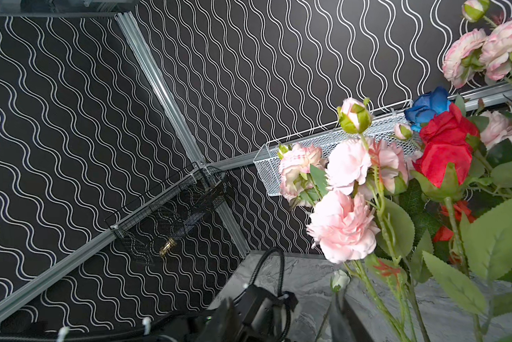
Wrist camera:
Q: fingertips—the leaves at [498, 232] distance in centimeters? Round it.
A: 20 cm
